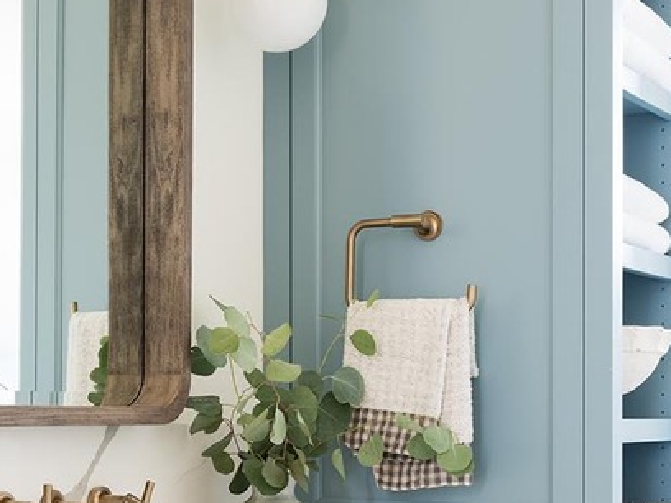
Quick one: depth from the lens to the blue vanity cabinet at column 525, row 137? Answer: About 116.0 in.
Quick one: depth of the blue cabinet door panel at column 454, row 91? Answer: About 118.8 in.
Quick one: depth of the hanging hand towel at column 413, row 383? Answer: About 116.2 in.
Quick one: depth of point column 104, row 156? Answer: About 112.1 in.
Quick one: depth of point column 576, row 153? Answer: About 114.1 in.
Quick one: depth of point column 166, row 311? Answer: About 114.2 in.
